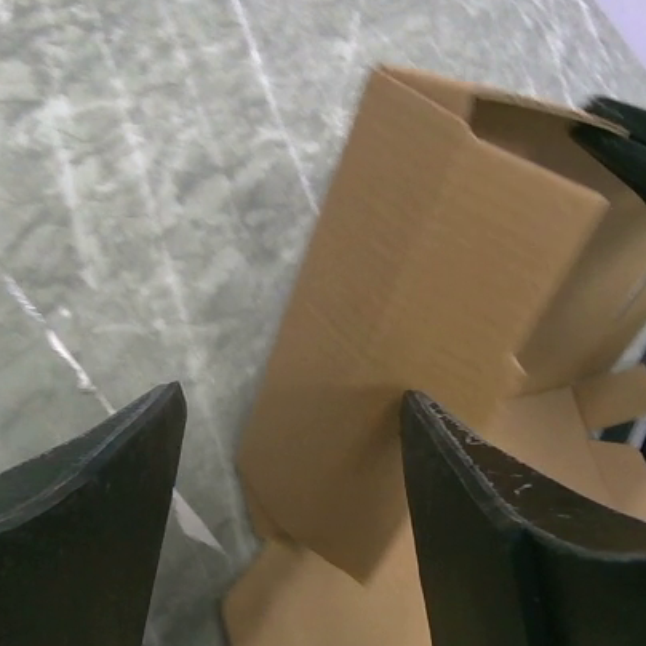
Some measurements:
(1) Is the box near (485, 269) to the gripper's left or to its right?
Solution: Right.
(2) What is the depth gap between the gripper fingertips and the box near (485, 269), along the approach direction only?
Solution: 1.5 cm.
